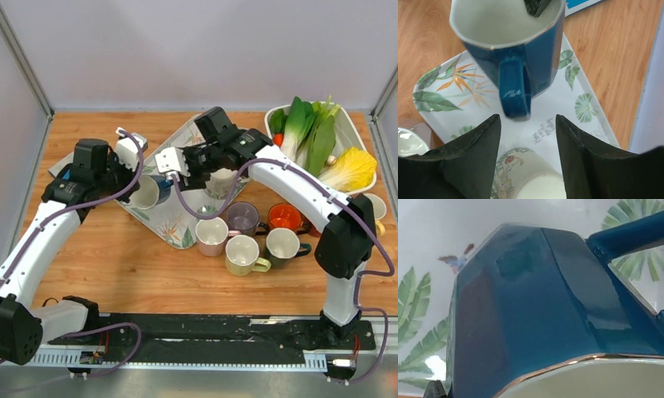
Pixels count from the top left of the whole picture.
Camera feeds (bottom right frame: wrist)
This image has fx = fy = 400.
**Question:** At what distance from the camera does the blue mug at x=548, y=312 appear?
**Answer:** 116 mm

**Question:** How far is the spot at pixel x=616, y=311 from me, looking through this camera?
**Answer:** 118 mm

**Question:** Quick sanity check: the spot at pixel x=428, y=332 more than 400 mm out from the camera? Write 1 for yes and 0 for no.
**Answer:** 0

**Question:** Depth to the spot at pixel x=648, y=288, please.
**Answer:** 349 mm

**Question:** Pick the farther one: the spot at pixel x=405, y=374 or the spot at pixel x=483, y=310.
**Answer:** The spot at pixel x=405, y=374

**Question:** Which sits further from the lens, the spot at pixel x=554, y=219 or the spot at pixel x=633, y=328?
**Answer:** The spot at pixel x=554, y=219

